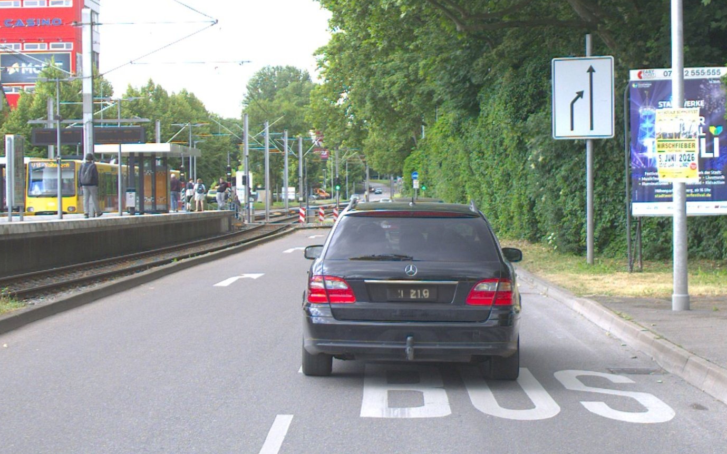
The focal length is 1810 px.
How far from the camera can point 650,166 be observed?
32909mm

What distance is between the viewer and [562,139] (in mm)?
39057

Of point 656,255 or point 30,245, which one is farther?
point 30,245

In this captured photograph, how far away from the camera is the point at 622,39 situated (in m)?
39.2

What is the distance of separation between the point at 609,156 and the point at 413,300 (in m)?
25.4

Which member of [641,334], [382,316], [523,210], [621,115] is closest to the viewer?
[382,316]

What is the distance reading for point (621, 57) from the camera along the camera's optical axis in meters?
39.1

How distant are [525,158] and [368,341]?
1395 inches

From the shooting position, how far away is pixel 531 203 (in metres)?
48.7

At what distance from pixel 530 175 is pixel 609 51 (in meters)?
9.39

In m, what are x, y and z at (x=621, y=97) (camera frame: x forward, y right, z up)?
(35.93, 5.12, 2.55)

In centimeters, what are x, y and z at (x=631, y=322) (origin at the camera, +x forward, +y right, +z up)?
(2008, 297, -105)

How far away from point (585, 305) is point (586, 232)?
49.8ft

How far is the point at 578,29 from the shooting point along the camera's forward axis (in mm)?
43020

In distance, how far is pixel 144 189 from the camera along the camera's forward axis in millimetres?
67336

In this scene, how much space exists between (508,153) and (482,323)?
129 feet

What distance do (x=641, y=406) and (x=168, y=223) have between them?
4881cm

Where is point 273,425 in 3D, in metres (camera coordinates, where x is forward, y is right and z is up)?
(12.13, -0.60, -1.32)

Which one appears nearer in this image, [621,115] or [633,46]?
[621,115]

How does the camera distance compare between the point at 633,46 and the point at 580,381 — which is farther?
the point at 633,46

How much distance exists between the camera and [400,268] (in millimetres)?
13686

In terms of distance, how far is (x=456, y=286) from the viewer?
13.7 metres

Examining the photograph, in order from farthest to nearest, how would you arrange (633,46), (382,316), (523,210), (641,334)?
(523,210), (633,46), (641,334), (382,316)
